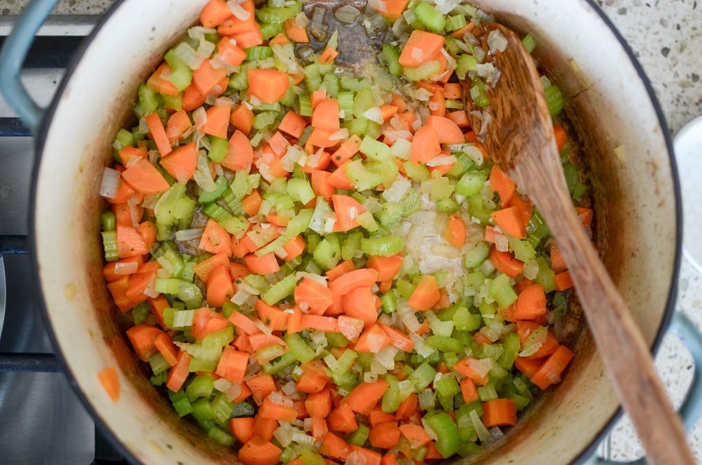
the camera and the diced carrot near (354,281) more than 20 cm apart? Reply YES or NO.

YES

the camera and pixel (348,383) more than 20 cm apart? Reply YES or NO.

YES

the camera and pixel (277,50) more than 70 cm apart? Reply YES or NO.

NO

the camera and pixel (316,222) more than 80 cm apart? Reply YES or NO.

NO

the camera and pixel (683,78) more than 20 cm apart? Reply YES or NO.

YES

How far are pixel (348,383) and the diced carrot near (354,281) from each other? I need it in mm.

40

